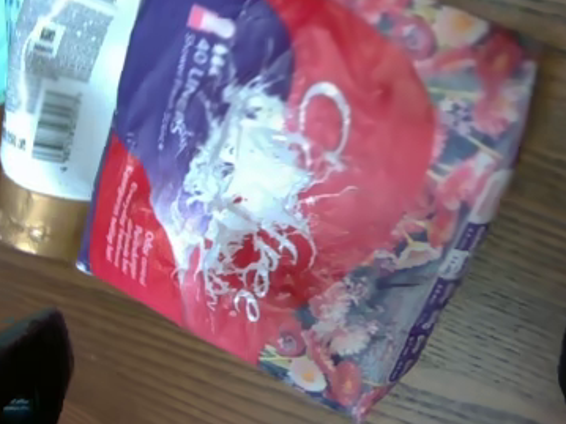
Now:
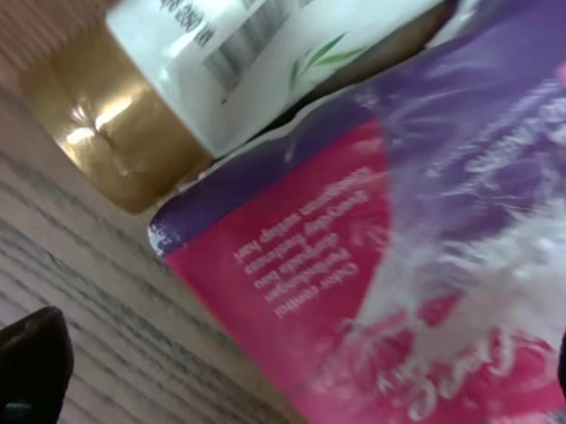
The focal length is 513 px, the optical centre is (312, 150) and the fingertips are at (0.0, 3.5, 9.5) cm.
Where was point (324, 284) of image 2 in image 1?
[145, 253]
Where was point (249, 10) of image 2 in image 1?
[36, 113]
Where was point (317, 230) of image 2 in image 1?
[124, 221]
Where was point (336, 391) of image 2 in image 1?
[199, 319]
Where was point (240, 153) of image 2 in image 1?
[95, 193]
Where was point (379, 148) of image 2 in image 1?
[126, 151]
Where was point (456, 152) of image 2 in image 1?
[163, 123]
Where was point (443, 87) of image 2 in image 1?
[138, 86]
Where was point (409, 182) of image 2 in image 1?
[152, 160]
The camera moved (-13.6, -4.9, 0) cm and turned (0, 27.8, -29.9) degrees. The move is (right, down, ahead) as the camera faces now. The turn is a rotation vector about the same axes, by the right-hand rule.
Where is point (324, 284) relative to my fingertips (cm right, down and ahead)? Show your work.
In image 1: (145, 253)
Lens distortion: small
Corrected for the turn = (145, 253) rotated by (0, -27.8, 29.9) degrees = (-251, 77)
Disparity in x = -251 − 324 = -575 px
Pixels from centre = -251 − 312 = -563 px
Depth = (focal length × move right − pixels from centre × move ahead) / disparity = (513 × (-13.6) − (-563) × 0) / (-575) = (-6976.8 − 0) / (-575) = -6976.8 / (-575) = 12.1 cm
Right of the camera = (x − centre x) × depth / focal length = (324 − 312) × 12.1 / 513 = 0.3 cm
Down from the camera = (y − centre y) × depth / focal length = (284 − 150) × 12.1 / 513 = 3.2 cm
From the fingertips = (right, down, depth) − fingertips = (0.3, 3.2, 12.1) − (0.0, 3.5, 9.5) = (0.3, -0.3, 2.6) cm
Would the fingertips close on that exact spot? no
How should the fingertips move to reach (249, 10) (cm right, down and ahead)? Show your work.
In image 1: (36, 113)
Lens distortion: small
Corrected for the turn = (36, 113) rotated by (0, -27.8, 29.9) degrees = (-327, -195)
Disparity in x = -327 − 249 = -576 px
Pixels from centre = -327 − 312 = -639 px
Depth = (focal length × move right − pixels from centre × move ahead) / disparity = (513 × (-13.6) − (-639) × 0) / (-576) = (-6976.8 − 0) / (-576) = -6976.8 / (-576) = 12.1 cm
Right of the camera = (x − centre x) × depth / focal length = (249 − 312) × 12.1 / 513 = -1.5 cm
Down from the camera = (y − centre y) × depth / focal length = (10 − 150) × 12.1 / 513 = -3.3 cm
From the fingertips = (right, down, depth) − fingertips = (-1.5, -3.3, 12.1) − (0.0, 3.5, 9.5) = (-1.5, -6.8, 2.6) cm
Would the fingertips close on that exact spot? no
